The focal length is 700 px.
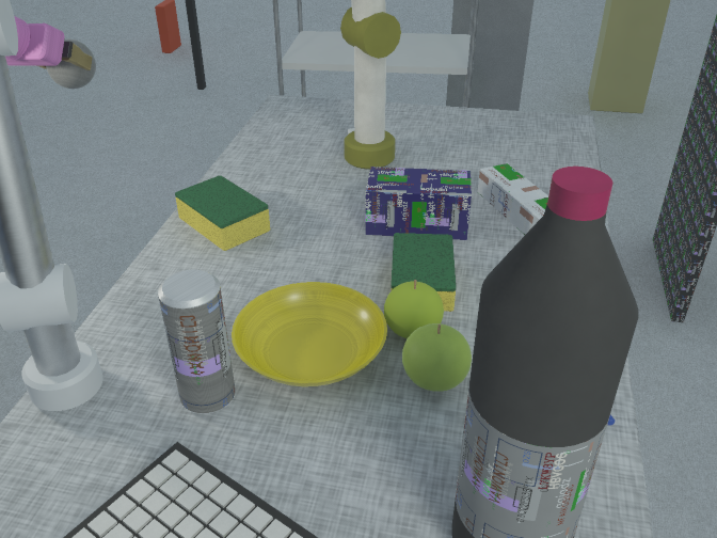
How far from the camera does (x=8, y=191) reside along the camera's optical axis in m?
0.559

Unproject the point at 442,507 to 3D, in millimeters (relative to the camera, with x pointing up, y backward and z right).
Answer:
(-193, -572, 67)

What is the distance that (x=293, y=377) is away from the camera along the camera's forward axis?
687mm

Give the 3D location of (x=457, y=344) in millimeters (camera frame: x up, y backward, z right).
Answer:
(-69, -651, 90)

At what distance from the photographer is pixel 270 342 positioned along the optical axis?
0.728 metres

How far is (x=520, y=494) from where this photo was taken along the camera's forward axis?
45.5 centimetres

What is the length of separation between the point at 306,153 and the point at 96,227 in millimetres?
1534

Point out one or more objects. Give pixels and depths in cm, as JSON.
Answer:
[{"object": "bowl", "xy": [309, 333], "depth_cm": 74.1}, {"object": "bottle", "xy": [544, 369], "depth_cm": 39.3}, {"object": "can", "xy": [197, 339], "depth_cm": 59.6}, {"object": "box", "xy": [418, 202], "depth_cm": 86.9}]

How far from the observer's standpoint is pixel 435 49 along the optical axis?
1971mm

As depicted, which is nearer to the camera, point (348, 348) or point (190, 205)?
point (348, 348)

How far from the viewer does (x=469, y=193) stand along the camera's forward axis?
86.0cm

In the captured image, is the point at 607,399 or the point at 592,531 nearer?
the point at 607,399

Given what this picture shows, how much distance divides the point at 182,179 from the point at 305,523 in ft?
7.461

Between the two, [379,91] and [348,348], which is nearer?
[348,348]

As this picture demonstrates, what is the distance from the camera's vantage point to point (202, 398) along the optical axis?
0.636 metres

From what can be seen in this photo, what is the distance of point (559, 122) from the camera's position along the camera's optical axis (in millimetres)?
1185

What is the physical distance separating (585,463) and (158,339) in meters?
0.461

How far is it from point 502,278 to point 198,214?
0.566 meters
